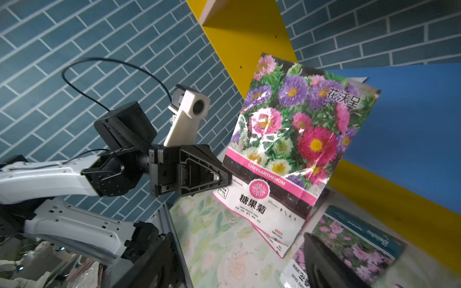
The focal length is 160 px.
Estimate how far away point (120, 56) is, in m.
0.594
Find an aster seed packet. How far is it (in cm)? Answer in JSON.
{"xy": [306, 108], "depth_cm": 16.0}
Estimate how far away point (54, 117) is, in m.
0.533
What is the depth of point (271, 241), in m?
0.361
